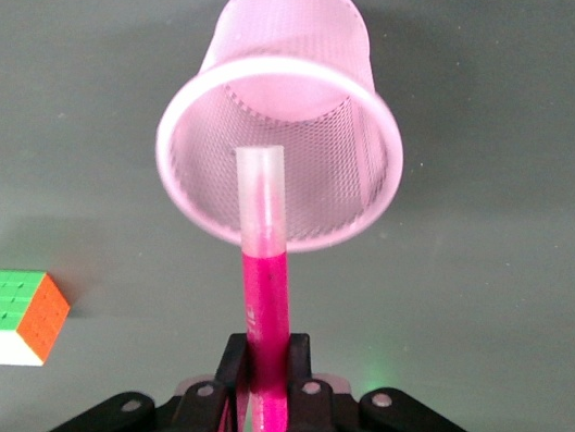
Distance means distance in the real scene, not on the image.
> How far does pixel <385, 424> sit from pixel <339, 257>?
0.241 meters.
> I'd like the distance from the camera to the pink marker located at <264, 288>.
0.143 meters.
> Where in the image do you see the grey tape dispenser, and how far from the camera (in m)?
Not found.
